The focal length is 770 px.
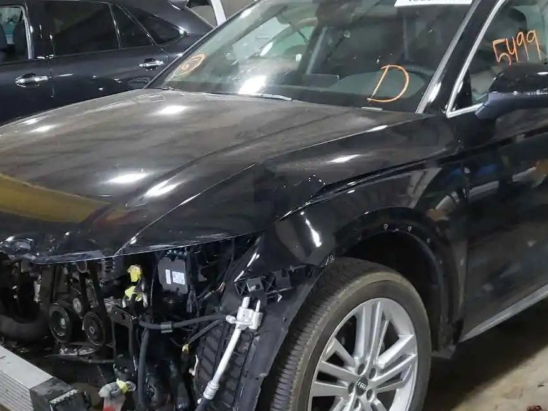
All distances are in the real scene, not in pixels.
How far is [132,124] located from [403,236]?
38.4 inches

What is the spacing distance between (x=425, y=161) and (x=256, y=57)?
1.09 metres

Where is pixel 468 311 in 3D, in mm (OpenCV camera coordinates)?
(690, 377, 2693)

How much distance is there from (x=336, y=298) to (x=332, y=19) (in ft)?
4.61

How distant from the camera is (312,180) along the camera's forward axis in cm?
211

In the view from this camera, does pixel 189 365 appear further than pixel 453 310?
No

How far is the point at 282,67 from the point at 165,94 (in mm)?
491

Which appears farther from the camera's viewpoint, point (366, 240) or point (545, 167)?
point (545, 167)

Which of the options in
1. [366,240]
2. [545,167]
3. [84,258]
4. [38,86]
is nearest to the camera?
[84,258]

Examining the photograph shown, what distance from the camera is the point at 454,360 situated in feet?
11.0

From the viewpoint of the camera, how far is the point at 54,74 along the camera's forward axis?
18.0 feet

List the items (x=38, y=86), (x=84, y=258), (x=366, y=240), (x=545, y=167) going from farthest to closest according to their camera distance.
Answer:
1. (x=38, y=86)
2. (x=545, y=167)
3. (x=366, y=240)
4. (x=84, y=258)

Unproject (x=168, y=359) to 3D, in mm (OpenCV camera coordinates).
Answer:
(-296, 433, 2170)

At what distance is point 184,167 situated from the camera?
2.11 m

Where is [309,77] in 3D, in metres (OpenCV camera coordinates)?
(0.14, -0.48, 2.90)

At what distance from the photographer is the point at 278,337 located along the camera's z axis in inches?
80.5

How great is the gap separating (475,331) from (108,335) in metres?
1.32

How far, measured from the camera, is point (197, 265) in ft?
6.90

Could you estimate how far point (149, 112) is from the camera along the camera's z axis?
9.12 ft

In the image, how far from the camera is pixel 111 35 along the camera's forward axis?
5869 millimetres

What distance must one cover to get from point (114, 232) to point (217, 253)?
0.35 metres

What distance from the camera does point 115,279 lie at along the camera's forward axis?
85.6 inches
